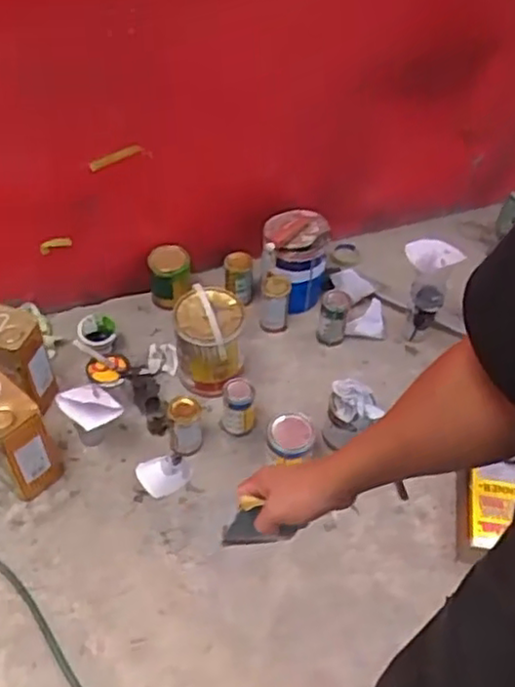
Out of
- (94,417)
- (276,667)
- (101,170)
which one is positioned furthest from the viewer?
(101,170)

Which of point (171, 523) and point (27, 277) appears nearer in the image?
point (171, 523)

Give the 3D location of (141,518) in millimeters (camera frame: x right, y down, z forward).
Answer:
(-244, 369, 1448)

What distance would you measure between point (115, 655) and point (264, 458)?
1.701ft

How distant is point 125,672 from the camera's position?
4.101ft

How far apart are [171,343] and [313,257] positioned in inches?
16.25

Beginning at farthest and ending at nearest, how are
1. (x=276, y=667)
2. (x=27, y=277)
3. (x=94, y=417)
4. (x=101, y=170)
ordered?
(x=27, y=277) > (x=101, y=170) > (x=94, y=417) > (x=276, y=667)

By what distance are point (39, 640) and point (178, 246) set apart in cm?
105.8

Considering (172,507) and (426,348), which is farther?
(426,348)

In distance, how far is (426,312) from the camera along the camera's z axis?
1728mm

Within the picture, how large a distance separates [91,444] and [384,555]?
687 millimetres

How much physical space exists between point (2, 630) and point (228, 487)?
0.535 meters

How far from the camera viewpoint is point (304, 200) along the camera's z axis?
6.515 ft

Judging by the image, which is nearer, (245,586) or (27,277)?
(245,586)

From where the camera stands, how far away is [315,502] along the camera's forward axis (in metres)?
0.640

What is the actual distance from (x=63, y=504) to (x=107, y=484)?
0.101 metres

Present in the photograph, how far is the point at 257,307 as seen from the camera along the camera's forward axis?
1891mm

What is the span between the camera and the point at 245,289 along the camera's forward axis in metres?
1.825

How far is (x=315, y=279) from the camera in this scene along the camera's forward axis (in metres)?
1.819

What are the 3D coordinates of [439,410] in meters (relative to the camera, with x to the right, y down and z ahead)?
(0.136, 0.050, 0.526)

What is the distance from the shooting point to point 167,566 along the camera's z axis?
139.4 centimetres

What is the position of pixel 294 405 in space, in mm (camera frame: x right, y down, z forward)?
(86, 147, 1652)

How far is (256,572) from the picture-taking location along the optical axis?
1.406m
